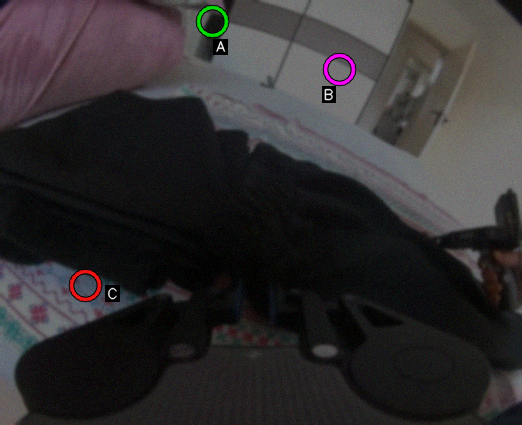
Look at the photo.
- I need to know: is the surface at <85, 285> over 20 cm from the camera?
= No
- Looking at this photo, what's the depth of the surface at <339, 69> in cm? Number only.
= 176
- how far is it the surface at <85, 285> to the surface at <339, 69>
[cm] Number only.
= 232
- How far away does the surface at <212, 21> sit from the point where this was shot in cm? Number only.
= 170
